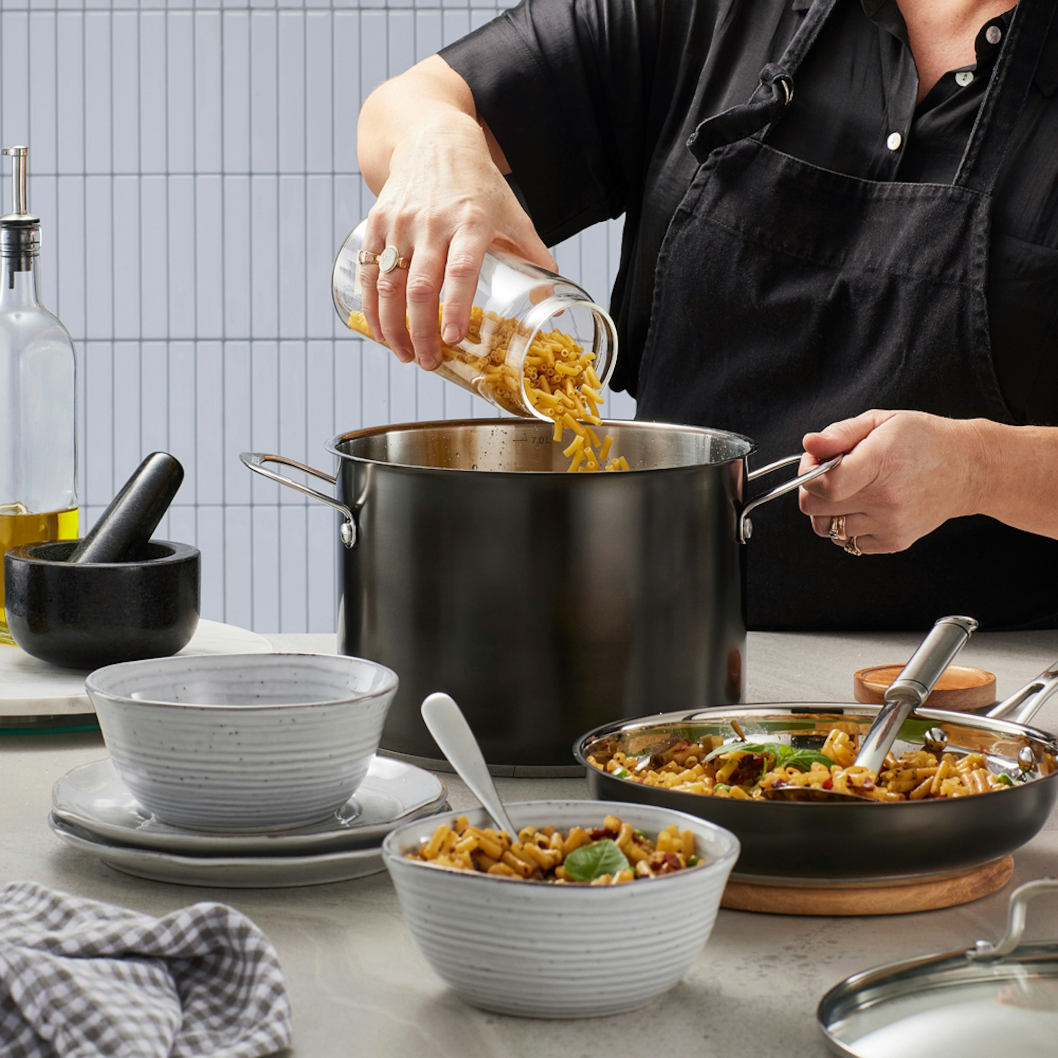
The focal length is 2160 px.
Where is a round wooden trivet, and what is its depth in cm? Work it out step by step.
Position in the image: (868, 894)
Opposite edges: (720, 904), (1008, 879)
Size in the image = √((1008 − 720)² + (904 − 879)²) = 289 px
Actual size ≈ 15.4 cm
Depth = focal length × actual size / size in the image = 2160 × 15.4 / 289 = 115.1 cm
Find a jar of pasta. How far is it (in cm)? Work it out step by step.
Position in the image: (513, 337)
Opposite edges: (335, 267), (610, 373)
Size in the image = √((610 − 335)² + (373 − 267)²) = 295 px
Actual size ≈ 20.6 cm
Depth = focal length × actual size / size in the image = 2160 × 20.6 / 295 = 150.8 cm
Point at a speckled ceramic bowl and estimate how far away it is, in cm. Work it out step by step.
Position in the image: (559, 921)
Opposite edges: (407, 921), (715, 912)
Size in the image = √((715 − 407)² + (921 − 912)²) = 308 px
Actual size ≈ 14.3 cm
Depth = focal length × actual size / size in the image = 2160 × 14.3 / 308 = 100.3 cm
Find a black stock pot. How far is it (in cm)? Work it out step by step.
Position in the image: (543, 575)
Opposite edges: (339, 567), (741, 584)
Size in the image = √((741 − 339)² + (584 − 567)²) = 402 px
Actual size ≈ 24.9 cm
Depth = focal length × actual size / size in the image = 2160 × 24.9 / 402 = 133.8 cm
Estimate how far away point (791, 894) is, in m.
1.149
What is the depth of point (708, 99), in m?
1.987
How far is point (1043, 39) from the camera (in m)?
1.820
